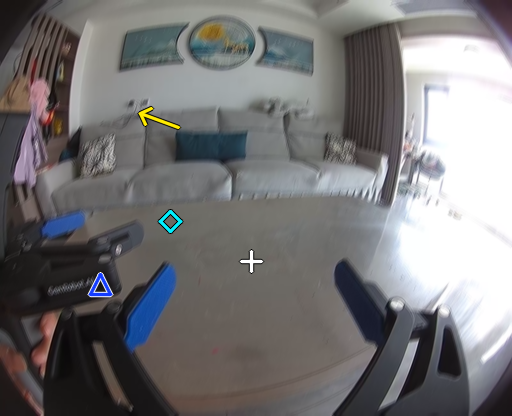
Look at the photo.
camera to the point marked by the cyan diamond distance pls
23.9 inches
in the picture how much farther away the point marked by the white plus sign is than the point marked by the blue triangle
14.4 inches
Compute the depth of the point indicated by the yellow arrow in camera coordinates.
62.9 inches
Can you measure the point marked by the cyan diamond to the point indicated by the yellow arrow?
66.5 inches
